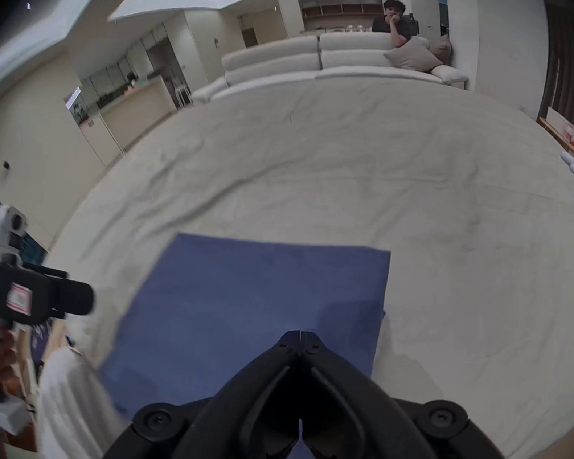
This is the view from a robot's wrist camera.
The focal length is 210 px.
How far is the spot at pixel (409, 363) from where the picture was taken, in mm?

118 millimeters

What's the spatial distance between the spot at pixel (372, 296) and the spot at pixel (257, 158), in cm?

28.2 centimeters

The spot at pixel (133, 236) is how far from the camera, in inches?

11.6 inches

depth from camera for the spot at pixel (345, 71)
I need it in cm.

143.5 centimeters

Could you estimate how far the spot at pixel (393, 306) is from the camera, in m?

0.150 meters

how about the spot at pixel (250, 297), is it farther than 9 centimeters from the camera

yes

